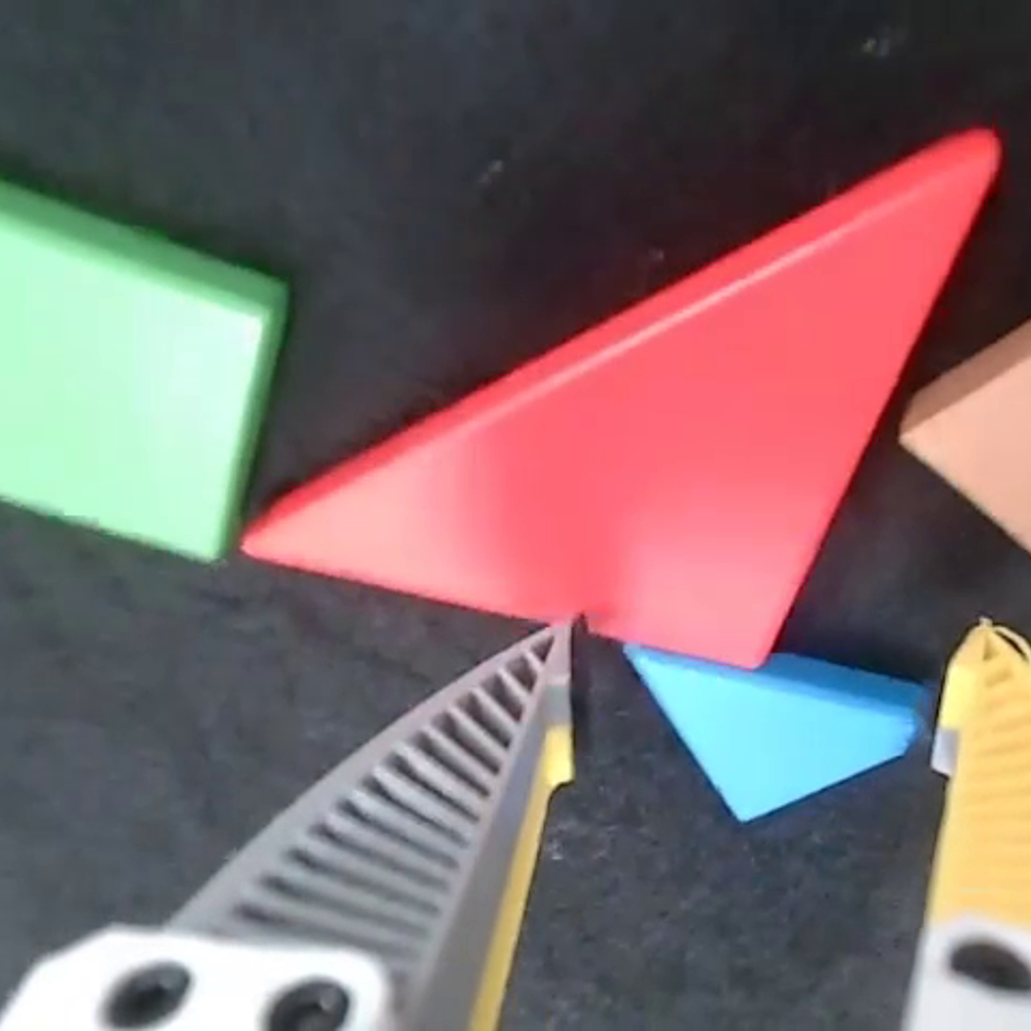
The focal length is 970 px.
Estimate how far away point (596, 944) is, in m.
0.163
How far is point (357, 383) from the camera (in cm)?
12.1
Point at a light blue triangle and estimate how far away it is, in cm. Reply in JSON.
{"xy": [776, 729], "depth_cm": 13.3}
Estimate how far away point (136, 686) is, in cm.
14.1
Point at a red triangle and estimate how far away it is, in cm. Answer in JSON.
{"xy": [649, 441], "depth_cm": 11.4}
